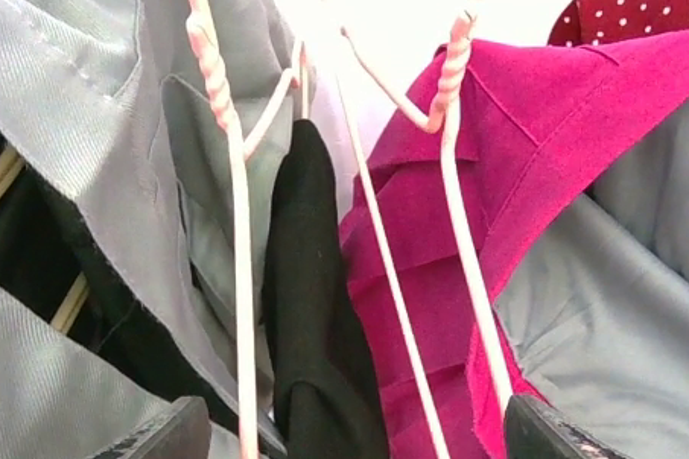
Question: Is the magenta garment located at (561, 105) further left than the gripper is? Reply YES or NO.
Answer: NO

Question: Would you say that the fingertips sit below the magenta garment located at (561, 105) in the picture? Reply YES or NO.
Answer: YES

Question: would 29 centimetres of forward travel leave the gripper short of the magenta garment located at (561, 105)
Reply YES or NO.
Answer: NO

